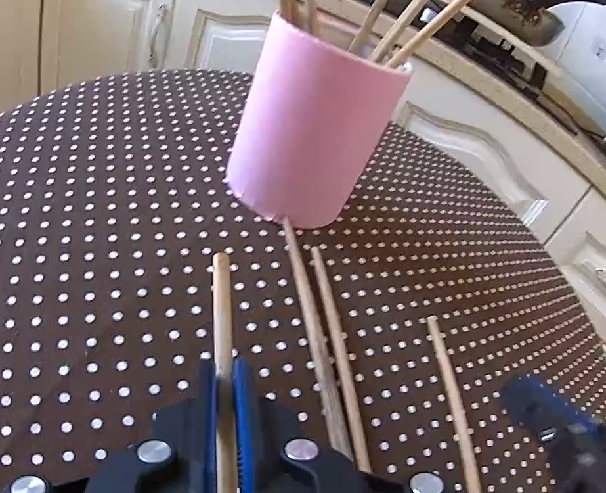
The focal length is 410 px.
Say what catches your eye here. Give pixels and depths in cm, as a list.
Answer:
- round polka-dot table (18, 289): 14.5 cm
- pink cup (315, 132): 20.0 cm

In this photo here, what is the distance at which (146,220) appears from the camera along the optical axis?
0.20m

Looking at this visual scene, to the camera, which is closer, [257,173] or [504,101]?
[257,173]

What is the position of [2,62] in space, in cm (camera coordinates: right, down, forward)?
(-68.7, -46.6, 69.7)

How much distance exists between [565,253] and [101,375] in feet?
2.54

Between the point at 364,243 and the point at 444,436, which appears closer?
the point at 444,436

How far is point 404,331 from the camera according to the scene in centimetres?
22.2

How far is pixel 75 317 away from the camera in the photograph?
149 millimetres

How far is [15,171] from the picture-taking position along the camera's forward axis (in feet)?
0.62

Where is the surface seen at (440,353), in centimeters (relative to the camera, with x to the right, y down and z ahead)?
(8.3, 6.0, 22.2)

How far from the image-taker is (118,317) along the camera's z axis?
0.523 ft

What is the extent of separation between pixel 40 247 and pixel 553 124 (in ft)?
2.27

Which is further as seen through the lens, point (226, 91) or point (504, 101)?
point (504, 101)

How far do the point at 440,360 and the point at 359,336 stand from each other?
0.184 feet

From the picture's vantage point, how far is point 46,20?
0.74 meters

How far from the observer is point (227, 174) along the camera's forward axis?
253 millimetres

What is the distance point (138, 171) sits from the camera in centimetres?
22.8

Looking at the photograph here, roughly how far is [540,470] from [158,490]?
24.1 centimetres
